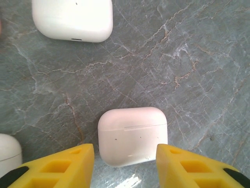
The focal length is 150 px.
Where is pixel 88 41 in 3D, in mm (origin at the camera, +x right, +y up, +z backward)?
(-28, 43, -125)

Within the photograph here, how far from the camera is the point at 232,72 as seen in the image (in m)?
0.193

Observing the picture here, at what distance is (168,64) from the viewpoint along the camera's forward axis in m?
0.160

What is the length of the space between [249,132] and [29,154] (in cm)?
24.1

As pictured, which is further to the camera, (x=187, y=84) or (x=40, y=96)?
(x=187, y=84)

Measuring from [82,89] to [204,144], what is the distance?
14.1 centimetres

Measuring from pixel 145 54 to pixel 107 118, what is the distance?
75mm

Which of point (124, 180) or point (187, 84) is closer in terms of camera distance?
point (124, 180)

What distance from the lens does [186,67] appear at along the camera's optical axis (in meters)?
0.168

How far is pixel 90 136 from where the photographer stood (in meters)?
0.125

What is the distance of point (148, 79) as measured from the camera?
0.491 feet

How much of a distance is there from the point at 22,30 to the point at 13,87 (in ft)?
0.144

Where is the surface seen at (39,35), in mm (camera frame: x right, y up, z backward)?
(-66, 46, -120)

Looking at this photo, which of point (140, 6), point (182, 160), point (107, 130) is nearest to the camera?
point (182, 160)

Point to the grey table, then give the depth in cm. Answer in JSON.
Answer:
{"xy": [195, 59], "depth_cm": 17.4}

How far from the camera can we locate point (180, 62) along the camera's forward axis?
16.6cm

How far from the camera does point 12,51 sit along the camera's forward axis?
112 mm

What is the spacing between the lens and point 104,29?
0.122 meters
